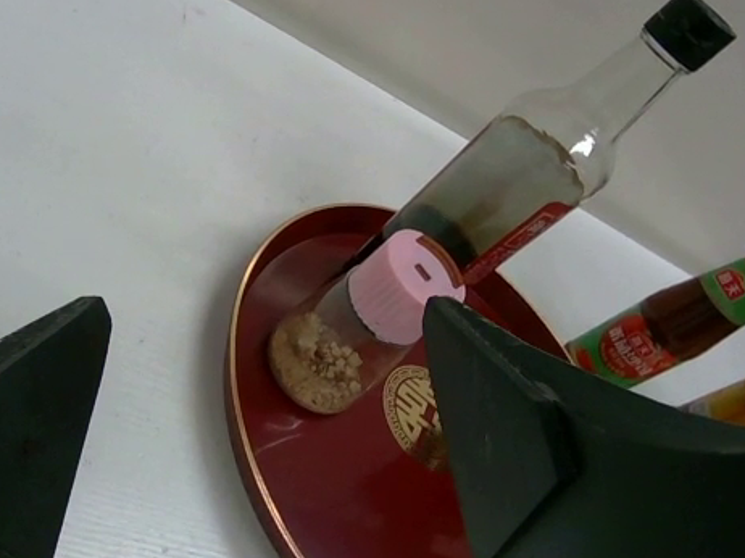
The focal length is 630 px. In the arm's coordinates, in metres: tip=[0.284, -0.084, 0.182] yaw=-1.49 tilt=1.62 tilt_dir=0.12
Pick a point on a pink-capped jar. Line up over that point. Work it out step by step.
Pink-capped jar: pixel (339, 344)
Where the gripper would land: (55, 524)
Gap right in the picture: about 0.106 m
Gap up in the picture: about 0.091 m
Picture right, in the arm's axes = (cos(yaw), sin(yaw)) = (cos(-1.49), sin(-1.49)) = (0.081, -0.997)
Picture up, in the arm's axes = (-sin(yaw), cos(yaw)) = (0.997, 0.081)
Move = gap right * picture right + gap up * picture up = 0.106 * (0.081, -0.997) + 0.091 * (0.997, 0.081) = (0.099, -0.098) m
Target = tip + move = (0.284, -0.084) + (0.099, -0.098) = (0.383, -0.182) m
Length of the move = sqrt(0.099^2 + (-0.098)^2) = 0.139 m
Lined up before the move (within 0.02 m)? 0.139 >= 0.02, so no
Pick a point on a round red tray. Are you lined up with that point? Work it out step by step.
Round red tray: pixel (357, 510)
Where the gripper would land: (55, 524)
Gap right in the picture: about 0.151 m
Gap up in the picture: about 0.032 m
Picture right, in the arm's axes = (cos(yaw), sin(yaw)) = (cos(-1.49), sin(-1.49)) = (0.081, -0.997)
Picture up, in the arm's axes = (-sin(yaw), cos(yaw)) = (0.997, 0.081)
Move = gap right * picture right + gap up * picture up = 0.151 * (0.081, -0.997) + 0.032 * (0.997, 0.081) = (0.044, -0.148) m
Target = tip + move = (0.284, -0.084) + (0.044, -0.148) = (0.328, -0.232) m
Length of the move = sqrt(0.044^2 + (-0.148)^2) = 0.154 m
Lined up (within 0.02 m)? 0.154 >= 0.02, so no
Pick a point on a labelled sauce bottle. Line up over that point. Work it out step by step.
Labelled sauce bottle: pixel (541, 158)
Where the gripper would land: (55, 524)
Gap right in the picture: about 0.153 m
Gap up in the picture: about 0.151 m
Picture right, in the arm's axes = (cos(yaw), sin(yaw)) = (cos(-1.49), sin(-1.49)) = (0.081, -0.997)
Picture up, in the arm's axes = (-sin(yaw), cos(yaw)) = (0.997, 0.081)
Move = gap right * picture right + gap up * picture up = 0.153 * (0.081, -0.997) + 0.151 * (0.997, 0.081) = (0.163, -0.140) m
Target = tip + move = (0.284, -0.084) + (0.163, -0.140) = (0.447, -0.224) m
Length of the move = sqrt(0.163^2 + (-0.140)^2) = 0.215 m
Lined up before the move (within 0.02 m)? 0.215 >= 0.02, so no
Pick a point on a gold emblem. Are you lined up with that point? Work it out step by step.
Gold emblem: pixel (412, 410)
Where the gripper would land: (55, 524)
Gap right in the picture: about 0.197 m
Gap up in the picture: about 0.101 m
Picture right, in the arm's axes = (cos(yaw), sin(yaw)) = (cos(-1.49), sin(-1.49)) = (0.081, -0.997)
Picture up, in the arm's axes = (-sin(yaw), cos(yaw)) = (0.997, 0.081)
Move = gap right * picture right + gap up * picture up = 0.197 * (0.081, -0.997) + 0.101 * (0.997, 0.081) = (0.117, -0.188) m
Target = tip + move = (0.284, -0.084) + (0.117, -0.188) = (0.401, -0.272) m
Length of the move = sqrt(0.117^2 + (-0.188)^2) = 0.221 m
Lined up (within 0.02 m)? 0.221 >= 0.02, so no
